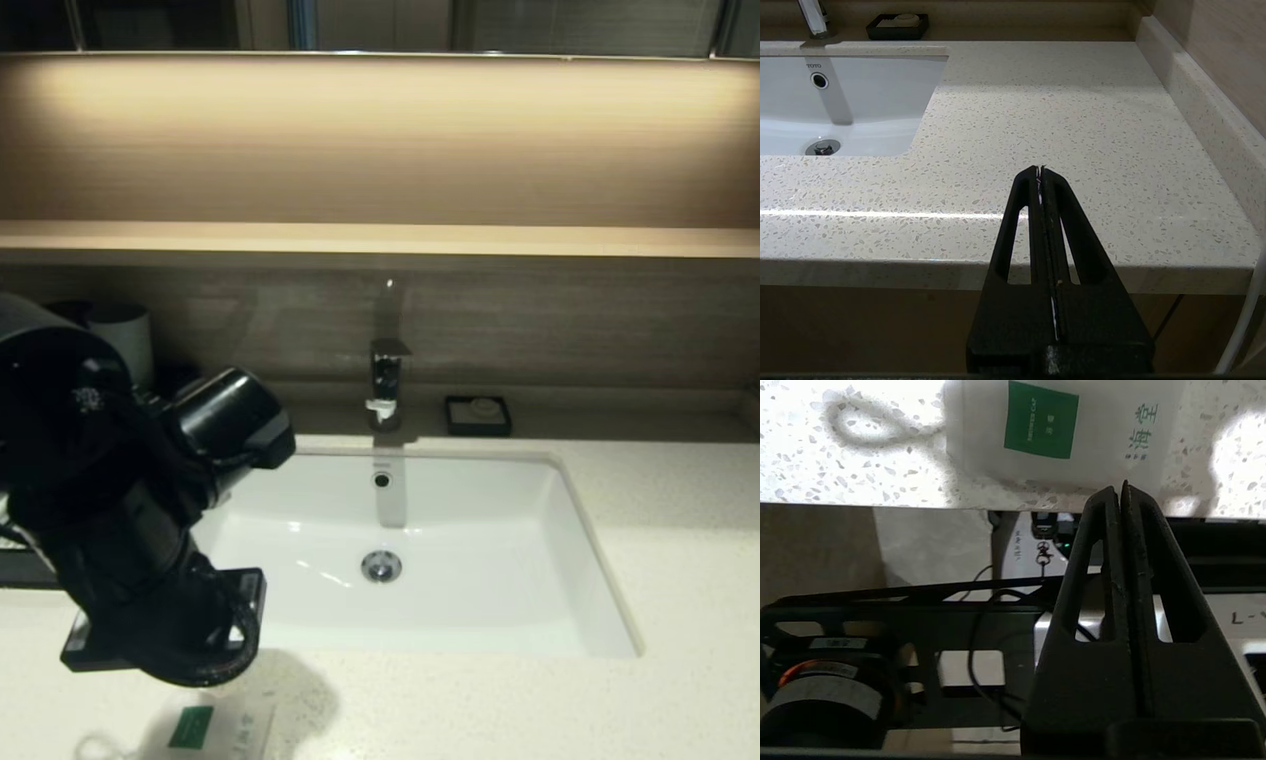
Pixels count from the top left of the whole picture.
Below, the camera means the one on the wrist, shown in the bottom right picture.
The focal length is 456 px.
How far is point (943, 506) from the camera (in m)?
0.221
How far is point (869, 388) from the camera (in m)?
0.187
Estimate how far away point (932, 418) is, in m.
0.196
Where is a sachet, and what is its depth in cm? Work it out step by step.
Position in the image: (1065, 418)
Edges: (945, 392), (1173, 426)
Size in pixels = √((1173 − 945)² + (426 − 392)²) = 231 px
Actual size ≈ 9.6 cm
Depth = focal length × actual size ÷ size in pixels = 456 × 9.6 ÷ 231 = 19.0 cm
